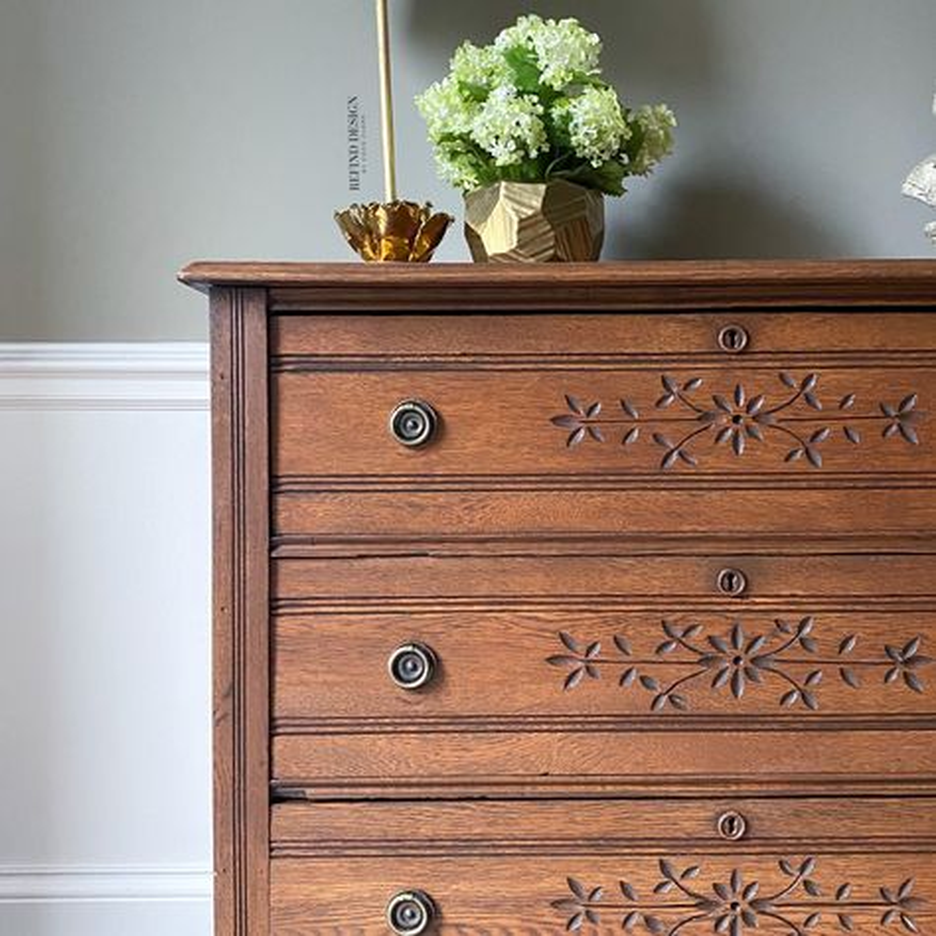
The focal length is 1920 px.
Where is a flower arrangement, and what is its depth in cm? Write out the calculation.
Pixel: (540, 113)
Opposite edges: (417, 97), (672, 133)
Size in the image = sqrt((672 - 417)^2 + (133 - 97)^2) = 258 px
Physical size ≈ 23.7 cm
Distance from the camera = focal length * physical size / size in the image = 1920 * 23.7 / 258 = 176.4 cm
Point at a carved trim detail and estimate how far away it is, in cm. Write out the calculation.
Pixel: (741, 664)
Opposite edges: (547, 660), (931, 660)
Size in the image = 931 - 547 = 384 px
Physical size ≈ 32.5 cm
Distance from the camera = focal length * physical size / size in the image = 1920 * 32.5 / 384 = 162.5 cm
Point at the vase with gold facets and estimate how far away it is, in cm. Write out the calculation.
Pixel: (534, 222)
Opposite edges: (465, 222), (603, 224)
Size in the image = sqrt((603 - 465)^2 + (224 - 222)^2) = 138 px
Physical size ≈ 12.6 cm
Distance from the camera = focal length * physical size / size in the image = 1920 * 12.6 / 138 = 175.3 cm
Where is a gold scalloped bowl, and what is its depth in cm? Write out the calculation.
Pixel: (393, 232)
Opposite edges: (338, 226), (445, 234)
Size in the image = sqrt((445 - 338)^2 + (234 - 226)^2) = 107 px
Physical size ≈ 9.8 cm
Distance from the camera = focal length * physical size / size in the image = 1920 * 9.8 / 107 = 175.9 cm
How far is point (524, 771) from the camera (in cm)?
162.7
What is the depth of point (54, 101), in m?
2.013
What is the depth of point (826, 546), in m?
1.626
